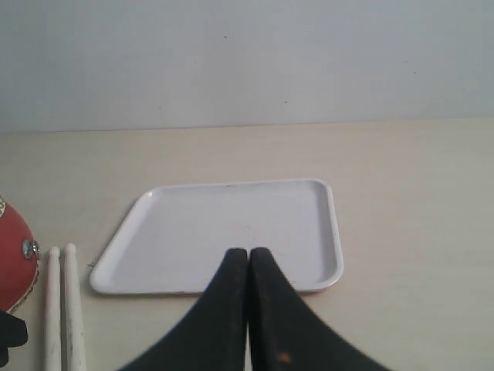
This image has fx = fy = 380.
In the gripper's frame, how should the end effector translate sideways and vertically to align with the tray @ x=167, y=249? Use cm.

8.8 left, 16.4 down

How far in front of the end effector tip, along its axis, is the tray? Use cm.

27.8

